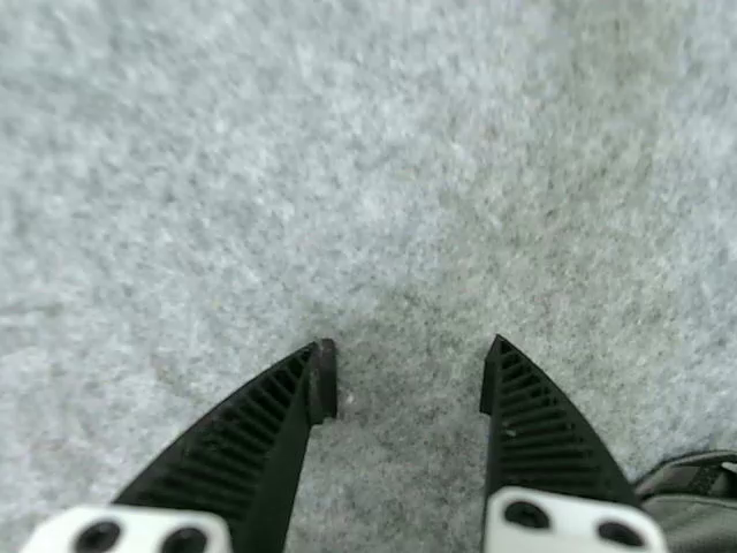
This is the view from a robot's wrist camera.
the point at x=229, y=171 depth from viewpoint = 11.2 centimeters
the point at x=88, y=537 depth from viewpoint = 7.1 centimeters
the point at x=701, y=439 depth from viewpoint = 15.5 centimeters
